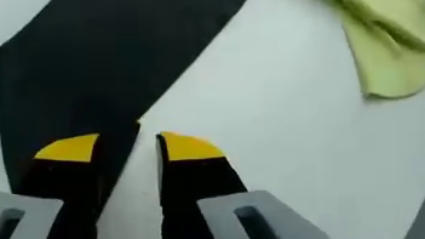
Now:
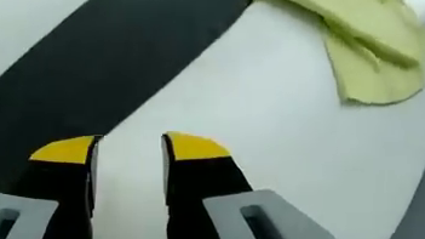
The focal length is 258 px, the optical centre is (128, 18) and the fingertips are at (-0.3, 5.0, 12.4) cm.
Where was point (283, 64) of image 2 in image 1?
[301, 52]
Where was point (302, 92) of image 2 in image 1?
[321, 85]
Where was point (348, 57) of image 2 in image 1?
[366, 41]
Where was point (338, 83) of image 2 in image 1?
[359, 72]
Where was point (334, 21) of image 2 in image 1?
out of view
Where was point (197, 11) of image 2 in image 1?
out of view
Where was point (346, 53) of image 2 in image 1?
[364, 37]
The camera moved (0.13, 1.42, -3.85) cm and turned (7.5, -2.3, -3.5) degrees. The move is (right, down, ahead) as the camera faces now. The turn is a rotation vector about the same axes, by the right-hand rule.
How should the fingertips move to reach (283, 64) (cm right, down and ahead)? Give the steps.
In image 1: (301, 52)
Lens distortion: too large to triangulate
Estimated depth ≈ 19.2 cm
Right of the camera ≈ 13.4 cm
Down from the camera ≈ 4.0 cm
From the fingertips = (right, down, depth) - fingertips = (13.4, 4.0, 19.2) - (-0.3, 5.0, 12.4) = (13.7, -1.0, 6.8) cm
Would the fingertips close on that exact spot? no
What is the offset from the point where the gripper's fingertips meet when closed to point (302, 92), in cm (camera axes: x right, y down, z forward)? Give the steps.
In image 1: (321, 85)
Lens distortion: large, but it has little effect on this depth
With the camera's turn undone = (321, 85) rotated by (-7.5, 2.3, 3.5) degrees = (342, 139)
Shift in y = 139 - 92 = 47 px
Pixels from centre = 139 - 18 = 121 px
Depth = (focal length * move down - pixels from centre * move ahead) / shift = (258 * 1.42 - 121 * (-3.85)) / 47 = (366.36 - (-465.85)) / 47 = 832.21 / 47 = 17.7 cm
Right of the camera ≈ 14.8 cm
Down from the camera ≈ 6.3 cm
From the fingertips = (right, down, depth) - fingertips = (14.8, 6.3, 17.7) - (-0.3, 5.0, 12.4) = (15.1, 1.3, 5.3) cm
Would the fingertips close on that exact spot? no
